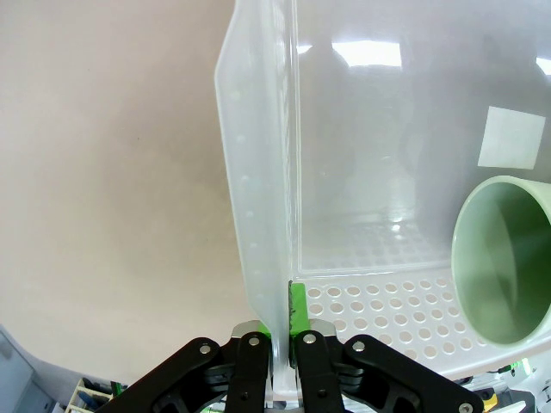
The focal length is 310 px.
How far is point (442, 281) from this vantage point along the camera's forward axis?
0.631ft

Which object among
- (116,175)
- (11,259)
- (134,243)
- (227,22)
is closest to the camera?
(227,22)

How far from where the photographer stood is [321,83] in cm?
14.5

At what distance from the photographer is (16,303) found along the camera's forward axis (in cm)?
27.8

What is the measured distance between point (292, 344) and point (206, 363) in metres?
0.032

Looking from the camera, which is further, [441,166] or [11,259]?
[11,259]

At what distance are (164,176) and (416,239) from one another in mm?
165

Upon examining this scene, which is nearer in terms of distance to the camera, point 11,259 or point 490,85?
point 490,85

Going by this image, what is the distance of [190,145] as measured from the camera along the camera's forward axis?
0.166 metres

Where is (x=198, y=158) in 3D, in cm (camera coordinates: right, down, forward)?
(-4.3, -2.9, 16.9)

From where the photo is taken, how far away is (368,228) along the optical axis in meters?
0.190

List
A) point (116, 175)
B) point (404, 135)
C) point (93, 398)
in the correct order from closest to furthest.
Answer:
point (404, 135) < point (116, 175) < point (93, 398)

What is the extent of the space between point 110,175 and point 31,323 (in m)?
0.296

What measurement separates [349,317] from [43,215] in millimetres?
241

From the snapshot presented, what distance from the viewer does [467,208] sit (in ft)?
0.540

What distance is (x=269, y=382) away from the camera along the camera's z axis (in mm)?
86

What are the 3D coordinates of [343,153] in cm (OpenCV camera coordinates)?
(3.7, -3.1, 16.5)

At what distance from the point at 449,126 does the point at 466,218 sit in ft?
0.186

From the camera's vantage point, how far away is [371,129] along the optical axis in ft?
0.513

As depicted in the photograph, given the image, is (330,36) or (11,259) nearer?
(330,36)

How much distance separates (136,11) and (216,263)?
0.164m

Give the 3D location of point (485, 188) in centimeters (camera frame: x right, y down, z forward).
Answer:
(12.5, -1.3, 15.6)

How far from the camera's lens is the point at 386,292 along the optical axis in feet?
0.638
